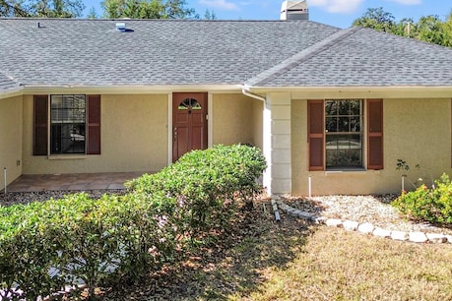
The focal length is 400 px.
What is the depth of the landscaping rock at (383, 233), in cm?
638.7
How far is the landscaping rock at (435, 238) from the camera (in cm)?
611.9
